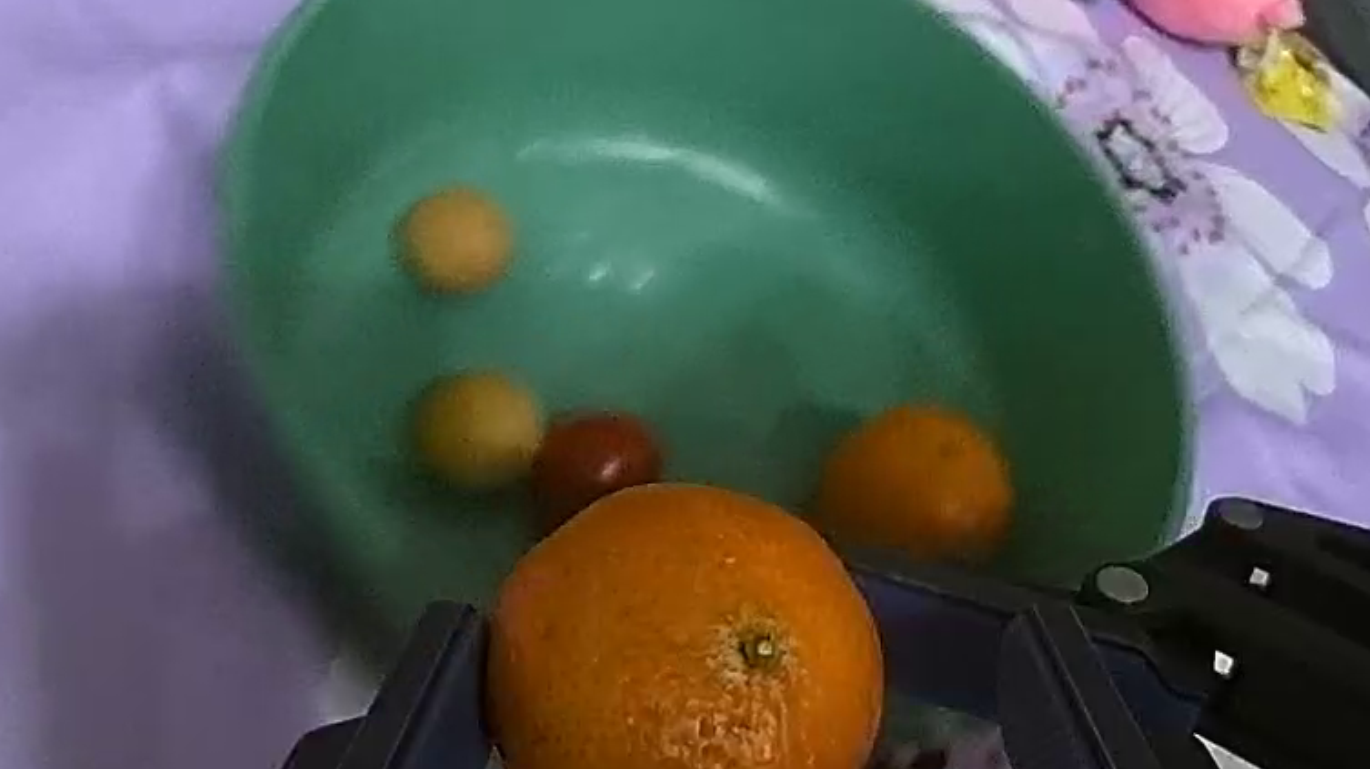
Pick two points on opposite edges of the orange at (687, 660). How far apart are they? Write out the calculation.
Real span: about 4.1 cm
Edge pixels: (491, 619), (881, 701)
Apparent span = sqrt((881 - 491)^2 + (701 - 619)^2) = 399 px
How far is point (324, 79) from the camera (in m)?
0.213
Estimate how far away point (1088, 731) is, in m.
0.094
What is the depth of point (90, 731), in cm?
16.5
